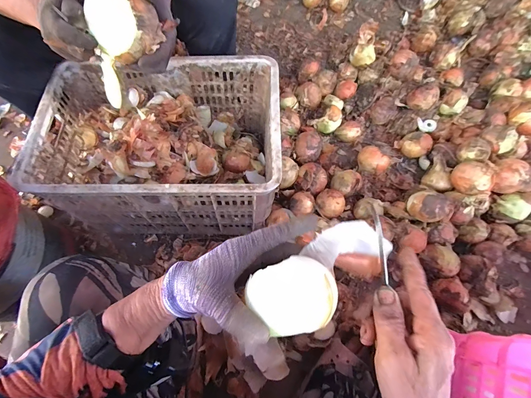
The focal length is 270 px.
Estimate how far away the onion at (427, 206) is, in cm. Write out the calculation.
Edge pixels: (405, 205), (454, 205)
Real span ≈ 12.1 cm
Apparent span = 454 − 405 = 49 px
Distance from the camera = focal length × real span / apparent span = 270 × 12.1 / 49 = 66.7 cm
